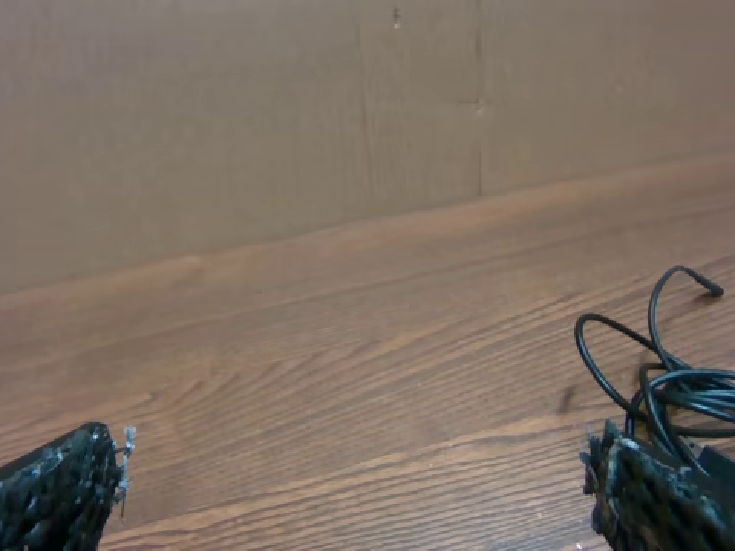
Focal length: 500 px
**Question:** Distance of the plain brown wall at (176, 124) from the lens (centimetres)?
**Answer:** 54.1 cm

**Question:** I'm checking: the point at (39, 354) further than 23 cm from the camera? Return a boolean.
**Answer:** true

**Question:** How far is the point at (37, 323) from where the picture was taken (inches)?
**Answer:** 19.7 in

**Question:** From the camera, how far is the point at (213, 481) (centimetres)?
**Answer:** 30.4 cm

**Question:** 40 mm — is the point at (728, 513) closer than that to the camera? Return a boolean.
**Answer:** false

